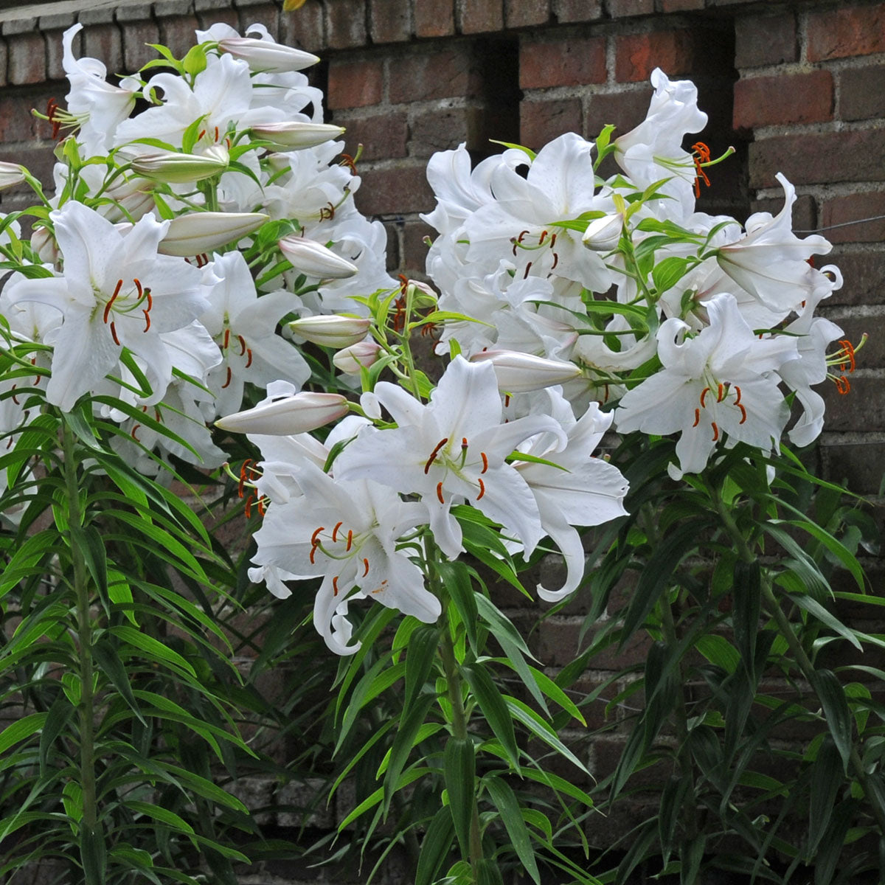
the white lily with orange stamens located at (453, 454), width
Around 0.22 metres, I'd say.
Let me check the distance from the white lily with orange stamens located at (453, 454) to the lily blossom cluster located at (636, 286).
Close to 0.57 metres.
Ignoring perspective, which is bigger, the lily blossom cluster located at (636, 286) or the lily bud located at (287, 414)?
The lily blossom cluster, in real size.
